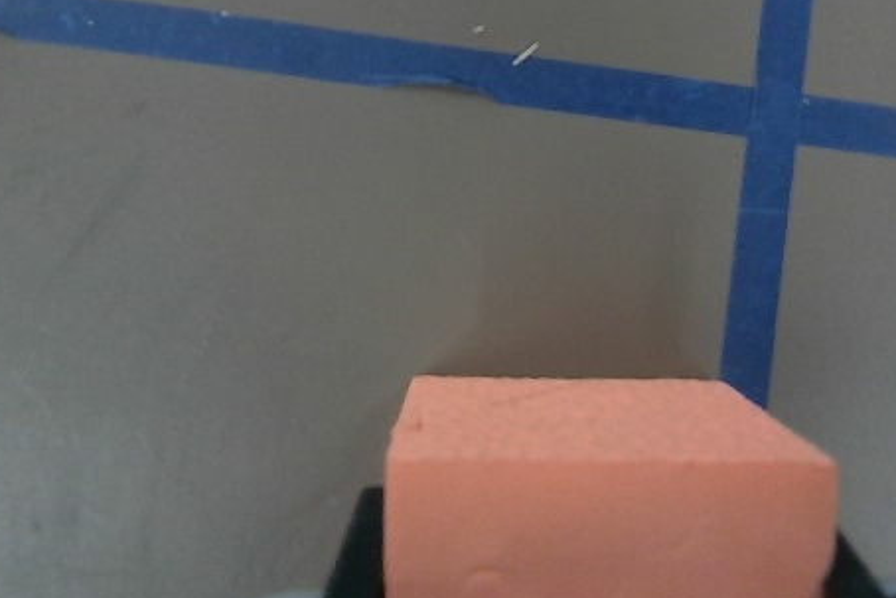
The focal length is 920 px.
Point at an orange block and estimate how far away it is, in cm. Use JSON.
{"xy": [595, 523], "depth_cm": 11.4}
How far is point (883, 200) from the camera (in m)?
0.177
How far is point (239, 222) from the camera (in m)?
0.170
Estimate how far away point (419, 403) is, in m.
0.146
